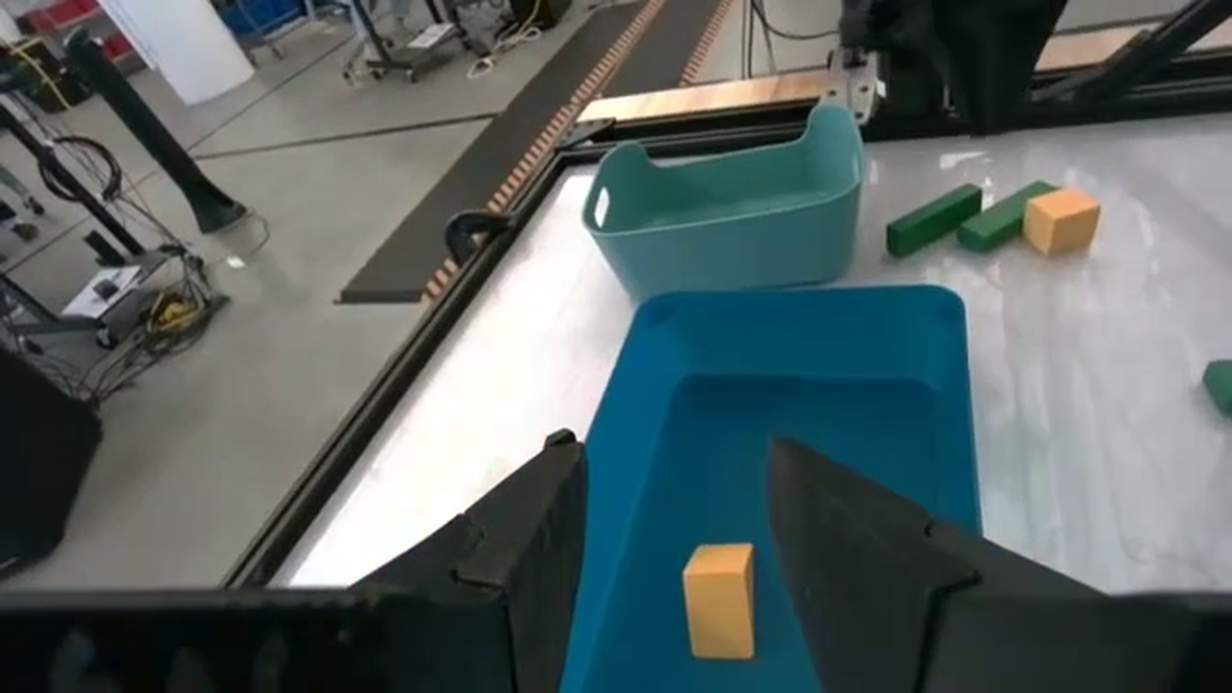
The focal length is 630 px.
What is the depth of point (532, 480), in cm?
8.6
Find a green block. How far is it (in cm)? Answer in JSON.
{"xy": [934, 220], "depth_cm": 45.8}
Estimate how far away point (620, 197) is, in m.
0.550
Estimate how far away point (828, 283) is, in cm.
46.8
